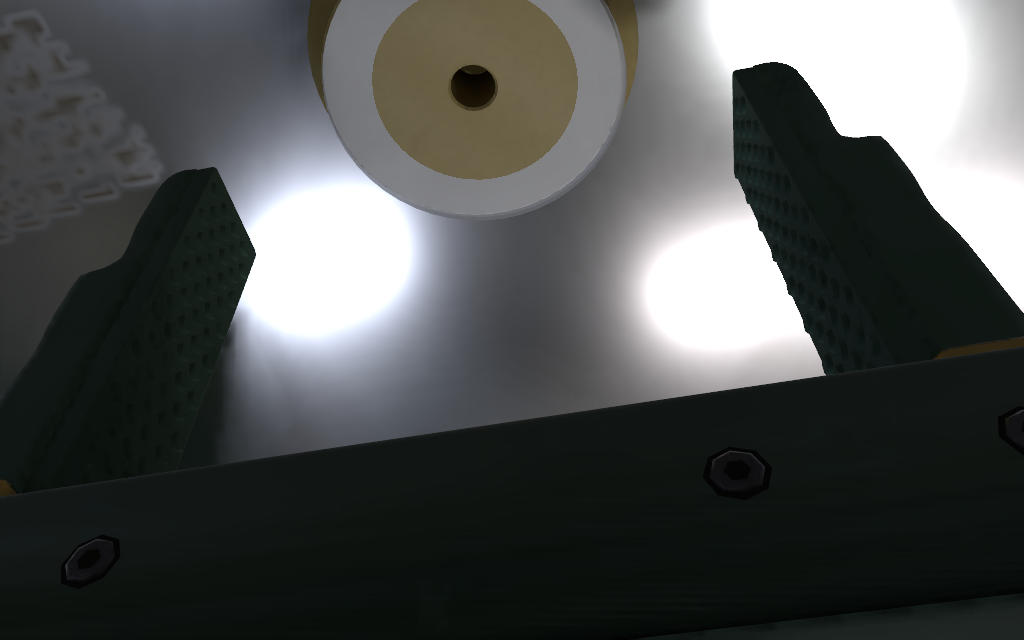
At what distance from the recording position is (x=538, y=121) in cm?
17.0

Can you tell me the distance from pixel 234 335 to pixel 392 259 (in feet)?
0.170

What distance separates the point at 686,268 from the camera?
0.216 meters

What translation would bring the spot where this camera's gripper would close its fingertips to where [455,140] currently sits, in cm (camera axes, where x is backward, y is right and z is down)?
(-2.2, -0.6, -1.0)

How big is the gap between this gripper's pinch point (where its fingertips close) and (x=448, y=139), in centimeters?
2.5

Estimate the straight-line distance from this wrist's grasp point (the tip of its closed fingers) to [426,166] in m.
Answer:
0.029

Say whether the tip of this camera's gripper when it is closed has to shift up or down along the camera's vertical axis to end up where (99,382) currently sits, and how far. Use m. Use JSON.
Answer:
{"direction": "down", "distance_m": 0.036}

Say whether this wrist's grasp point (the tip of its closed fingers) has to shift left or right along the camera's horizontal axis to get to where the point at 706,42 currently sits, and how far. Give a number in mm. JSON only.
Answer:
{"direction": "right", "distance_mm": 48}

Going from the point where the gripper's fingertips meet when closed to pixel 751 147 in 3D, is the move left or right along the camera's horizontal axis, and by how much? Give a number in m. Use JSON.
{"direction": "right", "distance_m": 0.044}

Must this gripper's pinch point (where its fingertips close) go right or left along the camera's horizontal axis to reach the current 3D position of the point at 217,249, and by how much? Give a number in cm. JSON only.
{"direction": "left", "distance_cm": 4.5}

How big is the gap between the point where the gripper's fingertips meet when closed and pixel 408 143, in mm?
29

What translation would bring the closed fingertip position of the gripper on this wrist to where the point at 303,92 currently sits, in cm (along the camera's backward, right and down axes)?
(-3.3, -4.0, -2.3)

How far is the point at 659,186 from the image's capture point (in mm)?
200

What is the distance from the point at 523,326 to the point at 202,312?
0.108m

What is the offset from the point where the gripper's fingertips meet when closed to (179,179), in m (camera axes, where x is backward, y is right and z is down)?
(0.005, -0.052, 0.003)

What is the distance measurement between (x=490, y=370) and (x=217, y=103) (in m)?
0.102

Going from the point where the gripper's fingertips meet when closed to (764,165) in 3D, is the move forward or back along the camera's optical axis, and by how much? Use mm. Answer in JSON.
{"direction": "back", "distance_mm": 24}

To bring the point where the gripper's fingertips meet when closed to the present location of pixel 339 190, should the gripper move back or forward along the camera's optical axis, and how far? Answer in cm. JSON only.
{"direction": "forward", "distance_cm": 4.9}

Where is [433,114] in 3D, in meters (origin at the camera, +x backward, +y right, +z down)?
(-0.168, -0.016, -0.042)

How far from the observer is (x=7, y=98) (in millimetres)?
182
